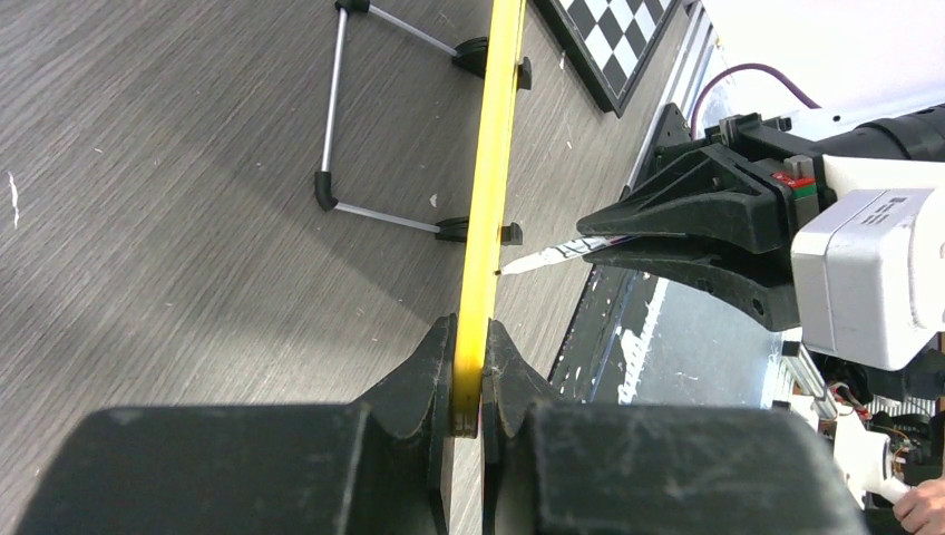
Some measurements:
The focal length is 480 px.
Prompt: Relative to the marker located at 572,250, is the board located at 506,27 up or down in the image?
Response: Up

Prompt: Measured from the camera, is the board located at 506,27 farther or closer than the marker located at 572,250?
Response: Closer

Prompt: is the gripper left of the board located at 506,27?
Response: Yes

Prompt: Which sideways direction should the gripper take to stay clear of the marker located at 572,250?
Response: Left

